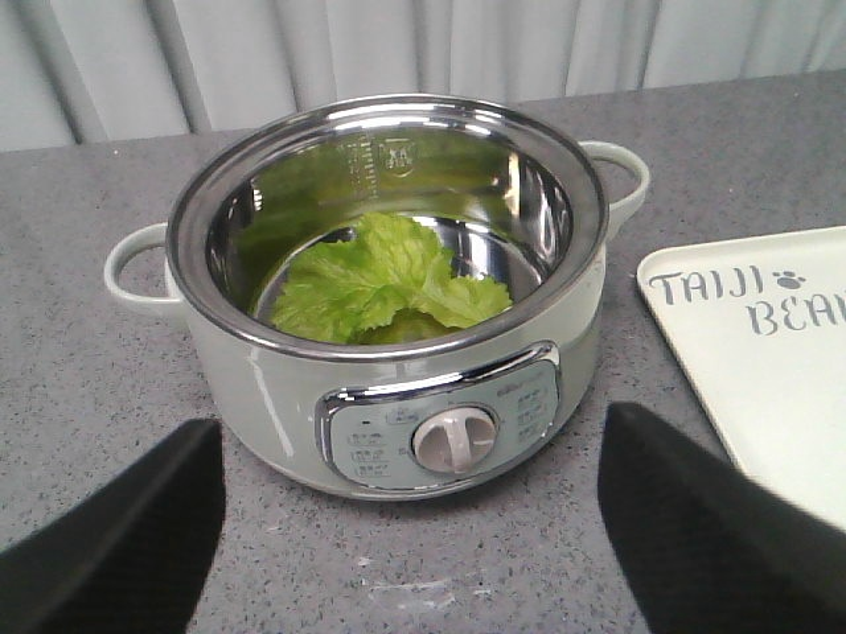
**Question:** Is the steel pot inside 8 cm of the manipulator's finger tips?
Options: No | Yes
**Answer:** No

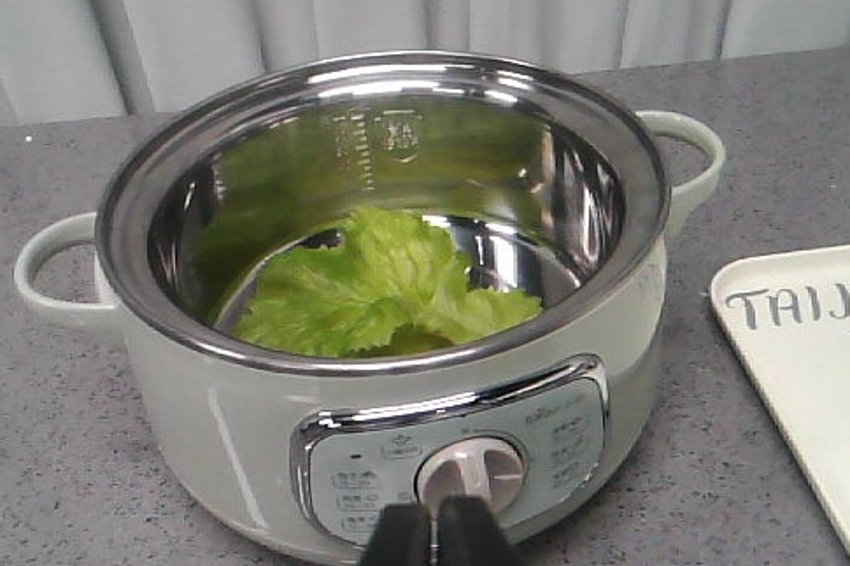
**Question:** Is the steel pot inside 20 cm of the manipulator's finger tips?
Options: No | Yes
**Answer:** No

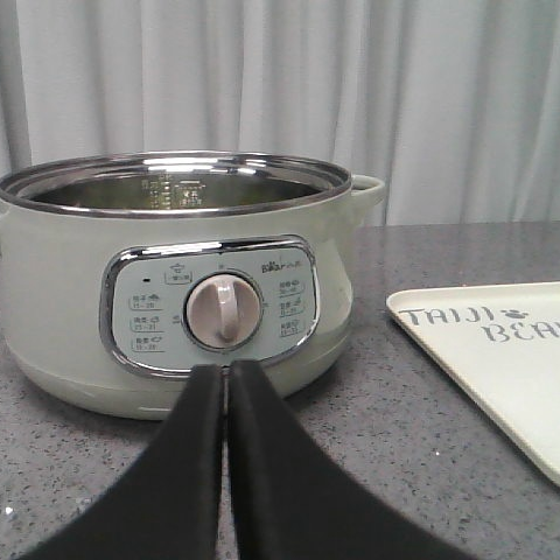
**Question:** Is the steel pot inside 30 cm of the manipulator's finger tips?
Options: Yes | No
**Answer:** Yes

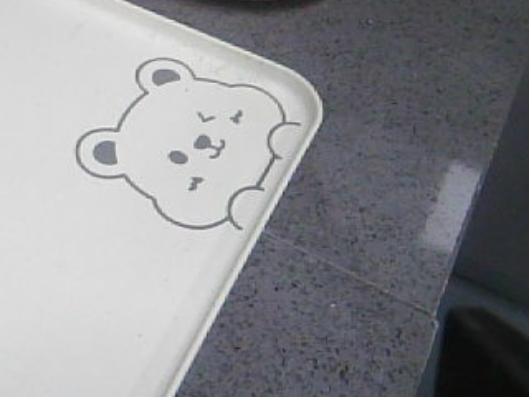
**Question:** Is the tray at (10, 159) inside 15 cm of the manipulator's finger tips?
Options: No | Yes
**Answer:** No

